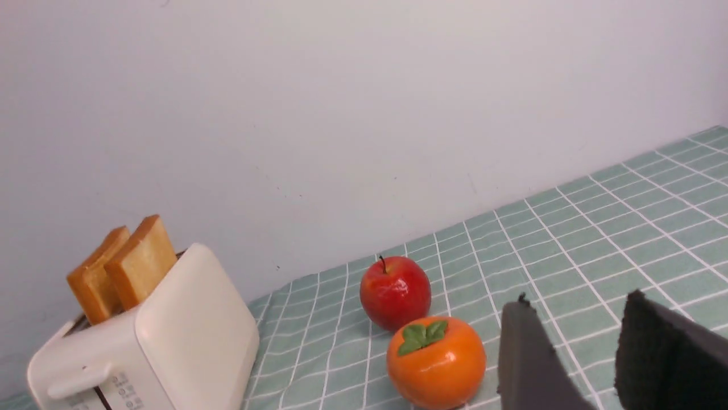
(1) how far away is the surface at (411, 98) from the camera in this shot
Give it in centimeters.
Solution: 74.1 cm
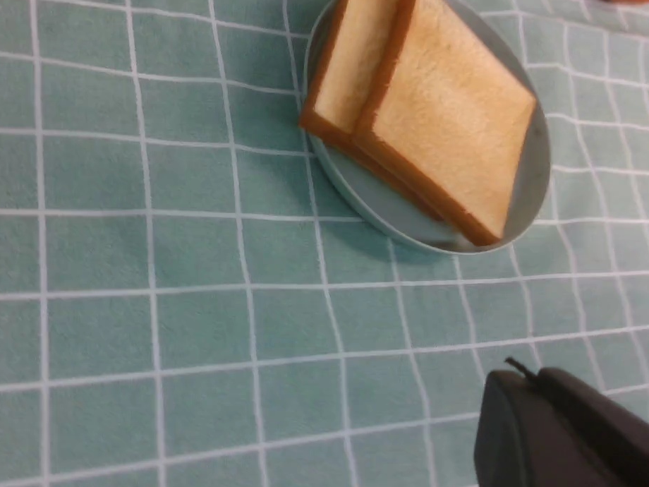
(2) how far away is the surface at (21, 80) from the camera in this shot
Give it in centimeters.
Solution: 28.3 cm
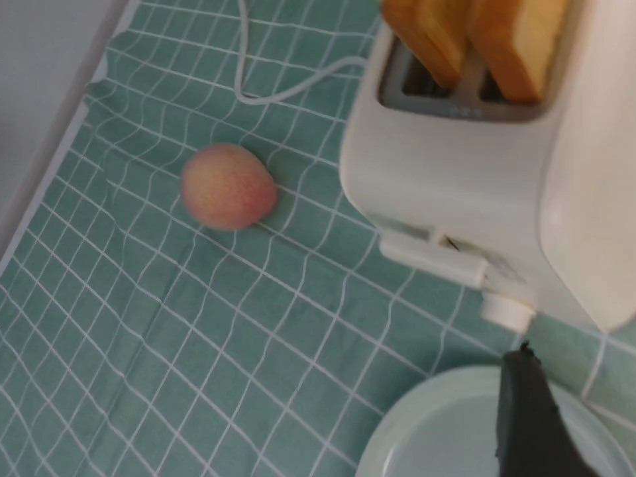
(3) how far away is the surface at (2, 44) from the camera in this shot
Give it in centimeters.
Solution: 114.1 cm
